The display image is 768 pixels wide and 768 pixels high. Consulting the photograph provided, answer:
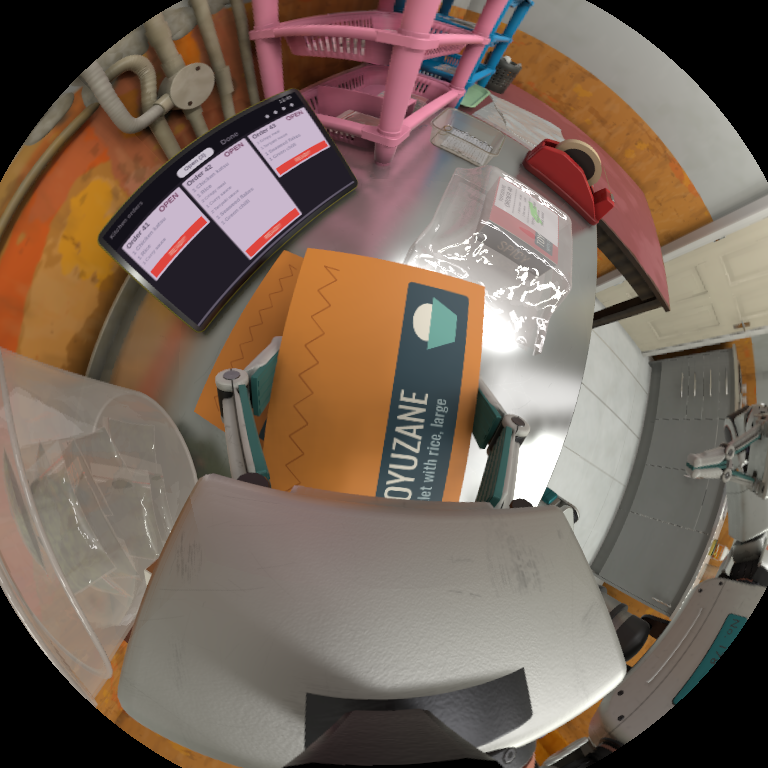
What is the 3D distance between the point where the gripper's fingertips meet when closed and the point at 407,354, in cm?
2.9

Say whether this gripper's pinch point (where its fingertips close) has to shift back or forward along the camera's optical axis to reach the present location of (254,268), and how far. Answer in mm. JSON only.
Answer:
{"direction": "forward", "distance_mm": 75}

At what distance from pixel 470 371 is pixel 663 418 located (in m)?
2.295

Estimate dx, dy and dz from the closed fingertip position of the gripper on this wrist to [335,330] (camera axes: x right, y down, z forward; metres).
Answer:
(-0.024, -0.024, -0.026)

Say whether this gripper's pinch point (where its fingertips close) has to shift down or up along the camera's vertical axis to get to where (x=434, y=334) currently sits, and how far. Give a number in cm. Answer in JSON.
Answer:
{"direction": "up", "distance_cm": 2.3}

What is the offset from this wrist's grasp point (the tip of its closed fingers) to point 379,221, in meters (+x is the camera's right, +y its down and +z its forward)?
(-0.002, -0.197, 0.112)

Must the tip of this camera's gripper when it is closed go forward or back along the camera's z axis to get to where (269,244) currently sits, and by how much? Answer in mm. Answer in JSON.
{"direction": "forward", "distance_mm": 73}

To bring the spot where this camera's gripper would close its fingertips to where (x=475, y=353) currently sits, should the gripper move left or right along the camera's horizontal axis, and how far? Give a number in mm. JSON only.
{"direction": "right", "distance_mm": 62}

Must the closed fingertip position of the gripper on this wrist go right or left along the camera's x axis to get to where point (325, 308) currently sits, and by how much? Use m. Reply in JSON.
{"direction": "left", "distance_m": 0.030}

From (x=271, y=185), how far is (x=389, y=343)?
0.785 feet

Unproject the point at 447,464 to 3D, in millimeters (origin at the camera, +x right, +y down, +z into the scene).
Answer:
(38, 49, 150)

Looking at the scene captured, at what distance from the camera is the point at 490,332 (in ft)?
0.964

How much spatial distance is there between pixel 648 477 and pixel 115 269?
8.441 ft

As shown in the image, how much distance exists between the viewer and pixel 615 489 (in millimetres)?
1280

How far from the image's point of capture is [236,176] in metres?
0.180

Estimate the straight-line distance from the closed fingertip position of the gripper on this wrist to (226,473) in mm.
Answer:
207

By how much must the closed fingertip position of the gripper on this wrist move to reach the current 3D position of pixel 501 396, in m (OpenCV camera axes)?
(0.144, 0.021, 0.118)

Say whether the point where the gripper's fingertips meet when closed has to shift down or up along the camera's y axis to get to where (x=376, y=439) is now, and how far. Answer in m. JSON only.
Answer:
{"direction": "down", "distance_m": 0.038}

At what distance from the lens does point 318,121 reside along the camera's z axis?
19.3 cm

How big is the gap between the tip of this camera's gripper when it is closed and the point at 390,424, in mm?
40
